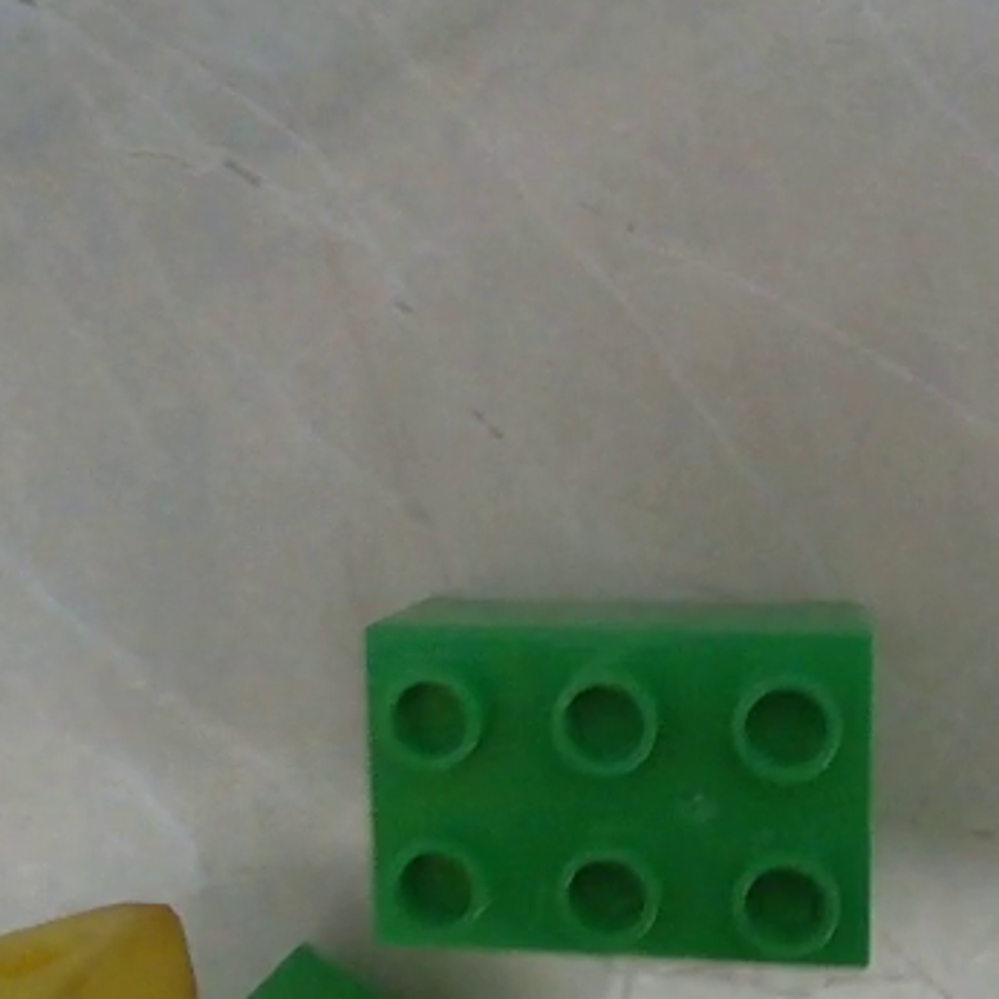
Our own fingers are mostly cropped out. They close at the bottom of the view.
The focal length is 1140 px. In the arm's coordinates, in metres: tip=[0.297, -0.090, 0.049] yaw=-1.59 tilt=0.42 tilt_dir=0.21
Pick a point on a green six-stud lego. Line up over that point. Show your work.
Green six-stud lego: at (619, 778)
Where the gripper would land: (648, 918)
Offset right in the picture ~ -0.002 m
Offset up in the picture ~ 0.013 m
Picture right, in the arm's axes = (cos(yaw), sin(yaw)) = (cos(-1.59), sin(-1.59)) = (-0.019, -1.000)
Picture up, in the arm's axes = (-sin(yaw), cos(yaw)) = (1.000, -0.019)
Move = offset right * picture right + offset up * picture up = -0.002 * (-0.019, -1.000) + 0.013 * (1.000, -0.019) = (0.013, 0.002) m
Goal = tip + move = (0.297, -0.090) + (0.013, 0.002) = (0.310, -0.088) m
Length of the move = sqrt(0.013**2 + 0.002**2) = 0.013 m
Lined up to begin with (within 0.02 m)? 0.013 < 0.02, so yes
